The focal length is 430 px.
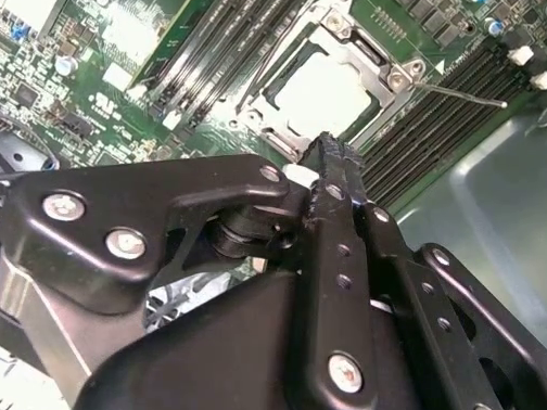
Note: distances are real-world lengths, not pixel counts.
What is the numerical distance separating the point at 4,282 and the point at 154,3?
0.191 meters

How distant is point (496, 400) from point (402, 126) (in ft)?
0.640

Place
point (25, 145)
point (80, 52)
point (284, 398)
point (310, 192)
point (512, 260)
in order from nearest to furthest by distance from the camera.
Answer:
point (284, 398), point (310, 192), point (512, 260), point (80, 52), point (25, 145)

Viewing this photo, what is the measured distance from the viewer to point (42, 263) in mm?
67

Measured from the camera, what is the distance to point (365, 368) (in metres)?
0.065

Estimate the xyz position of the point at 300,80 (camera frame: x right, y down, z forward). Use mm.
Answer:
(15, -67, 231)

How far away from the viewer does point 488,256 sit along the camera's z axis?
0.201 m

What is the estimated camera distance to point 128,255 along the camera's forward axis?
6.9 centimetres

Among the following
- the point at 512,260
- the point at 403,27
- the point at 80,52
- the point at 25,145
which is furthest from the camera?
the point at 25,145

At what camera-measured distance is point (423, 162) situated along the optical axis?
25.8 centimetres

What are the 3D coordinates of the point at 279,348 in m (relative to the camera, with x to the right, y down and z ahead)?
(0.001, 0.023, 0.071)

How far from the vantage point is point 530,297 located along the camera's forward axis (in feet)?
0.561

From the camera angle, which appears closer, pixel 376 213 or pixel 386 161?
pixel 376 213

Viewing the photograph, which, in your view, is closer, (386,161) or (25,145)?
(386,161)

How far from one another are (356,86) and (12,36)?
7.44 inches

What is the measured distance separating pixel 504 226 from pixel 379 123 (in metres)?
0.088

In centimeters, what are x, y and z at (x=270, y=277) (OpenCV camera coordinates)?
(0.0, 1.4, 8.6)

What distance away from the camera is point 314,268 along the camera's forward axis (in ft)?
0.273

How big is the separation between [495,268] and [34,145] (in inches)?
10.73

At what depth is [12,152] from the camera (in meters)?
0.290

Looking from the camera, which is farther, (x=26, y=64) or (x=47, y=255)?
(x=26, y=64)

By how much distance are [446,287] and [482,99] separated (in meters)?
0.165

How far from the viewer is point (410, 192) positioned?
0.886ft
